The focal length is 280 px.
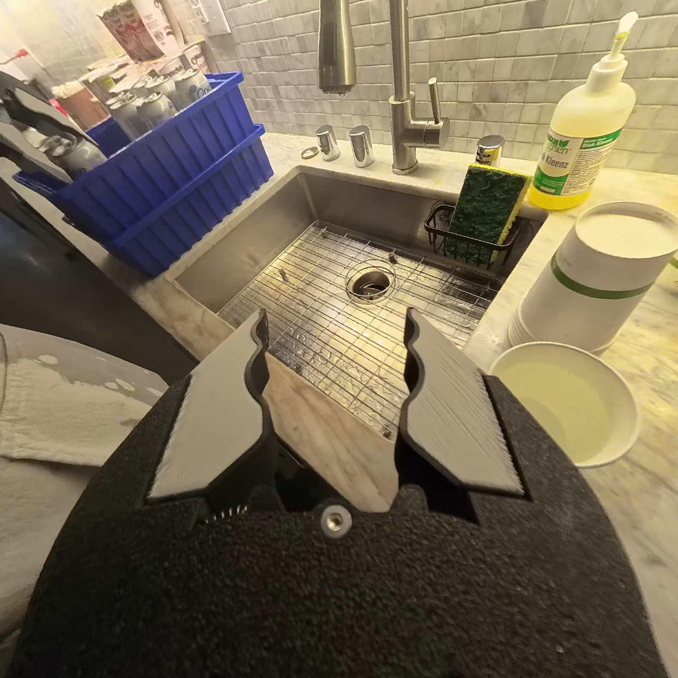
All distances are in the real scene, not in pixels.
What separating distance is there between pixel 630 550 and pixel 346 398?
385 millimetres

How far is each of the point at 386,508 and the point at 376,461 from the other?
4.5 centimetres

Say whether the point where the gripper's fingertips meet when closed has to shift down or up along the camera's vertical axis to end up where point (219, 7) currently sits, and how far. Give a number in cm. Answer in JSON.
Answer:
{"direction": "up", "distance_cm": 74.4}

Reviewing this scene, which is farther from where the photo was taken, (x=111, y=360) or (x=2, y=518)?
(x=111, y=360)

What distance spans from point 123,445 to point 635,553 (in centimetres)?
35.5

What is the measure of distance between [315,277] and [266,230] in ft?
0.575

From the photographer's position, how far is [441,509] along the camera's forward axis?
0.222 ft

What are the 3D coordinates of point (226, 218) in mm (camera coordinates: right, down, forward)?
(-258, -276, 653)

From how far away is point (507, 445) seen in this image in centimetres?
7.0

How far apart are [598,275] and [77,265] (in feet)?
11.668

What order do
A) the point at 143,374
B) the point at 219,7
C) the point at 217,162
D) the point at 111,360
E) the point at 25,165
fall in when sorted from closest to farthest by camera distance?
the point at 111,360, the point at 143,374, the point at 25,165, the point at 217,162, the point at 219,7

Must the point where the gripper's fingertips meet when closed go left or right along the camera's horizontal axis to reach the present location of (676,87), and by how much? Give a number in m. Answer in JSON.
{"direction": "right", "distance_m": 0.417}

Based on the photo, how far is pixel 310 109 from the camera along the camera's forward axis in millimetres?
714

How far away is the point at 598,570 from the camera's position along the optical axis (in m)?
0.049

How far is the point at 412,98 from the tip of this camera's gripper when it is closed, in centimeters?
52.9

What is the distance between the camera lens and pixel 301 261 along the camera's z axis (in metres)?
0.777

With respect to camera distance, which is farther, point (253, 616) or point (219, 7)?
point (219, 7)

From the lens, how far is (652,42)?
1.110ft

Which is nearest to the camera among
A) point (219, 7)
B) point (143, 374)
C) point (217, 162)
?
point (143, 374)

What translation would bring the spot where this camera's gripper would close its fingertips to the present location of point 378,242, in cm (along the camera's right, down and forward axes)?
(10.2, -23.3, 58.0)

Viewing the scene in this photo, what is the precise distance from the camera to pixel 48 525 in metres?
0.154

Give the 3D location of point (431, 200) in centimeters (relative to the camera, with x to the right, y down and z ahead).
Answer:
(17.8, -26.6, 54.8)

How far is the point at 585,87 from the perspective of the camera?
1.100ft

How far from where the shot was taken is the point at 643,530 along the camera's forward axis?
0.230 metres

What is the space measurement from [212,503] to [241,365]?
4.4 cm

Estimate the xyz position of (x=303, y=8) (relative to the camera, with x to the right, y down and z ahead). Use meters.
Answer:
(-0.069, -0.638, 0.550)

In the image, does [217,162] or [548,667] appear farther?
[217,162]
